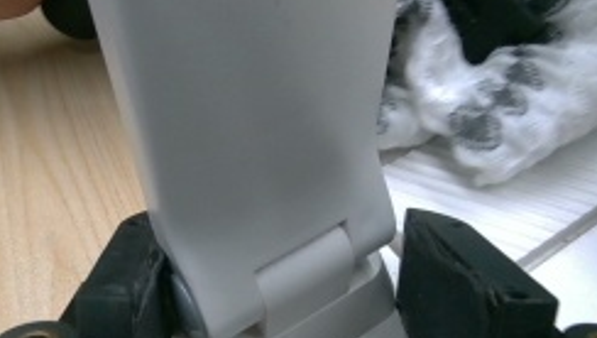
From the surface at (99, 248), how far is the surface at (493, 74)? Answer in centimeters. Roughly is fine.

about 11 centimeters

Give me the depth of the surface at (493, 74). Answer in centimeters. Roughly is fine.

about 13 centimeters

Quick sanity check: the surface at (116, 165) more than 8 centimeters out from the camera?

yes

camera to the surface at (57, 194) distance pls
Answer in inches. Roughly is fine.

about 6 inches

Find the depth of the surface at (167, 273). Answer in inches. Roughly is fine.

about 3 inches

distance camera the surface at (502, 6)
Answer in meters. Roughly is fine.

about 0.14 meters

